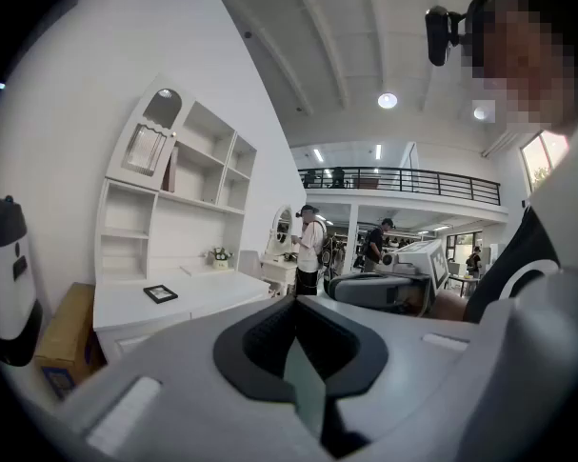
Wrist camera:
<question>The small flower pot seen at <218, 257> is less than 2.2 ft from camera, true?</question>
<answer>No</answer>
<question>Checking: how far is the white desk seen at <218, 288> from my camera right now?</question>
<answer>Around 2.7 ft</answer>
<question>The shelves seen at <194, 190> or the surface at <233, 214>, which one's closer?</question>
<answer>The shelves seen at <194, 190></answer>
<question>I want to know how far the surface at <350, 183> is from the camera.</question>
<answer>Around 15.2 ft</answer>
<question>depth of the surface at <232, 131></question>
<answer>Around 3.4 ft</answer>
